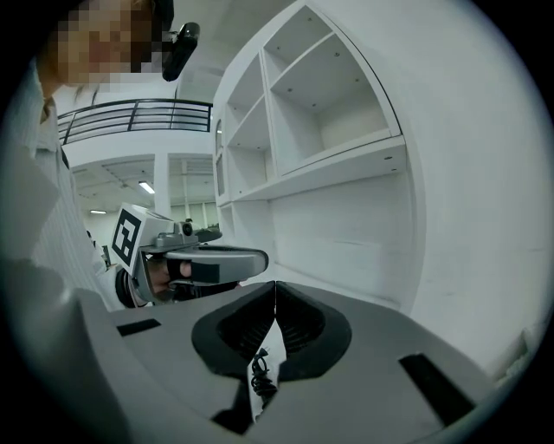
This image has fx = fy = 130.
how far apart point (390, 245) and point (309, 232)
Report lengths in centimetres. Roughly 33.5 cm.
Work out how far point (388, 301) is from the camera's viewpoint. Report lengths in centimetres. Point (388, 301) sits about 32.6 cm away.
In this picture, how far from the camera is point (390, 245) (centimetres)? Point (390, 245) sits about 33.2 cm away.
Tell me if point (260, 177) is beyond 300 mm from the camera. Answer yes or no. yes
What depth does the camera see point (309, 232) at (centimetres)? Roughly 59.4 cm.
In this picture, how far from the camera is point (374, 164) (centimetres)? Around 22.4 cm.
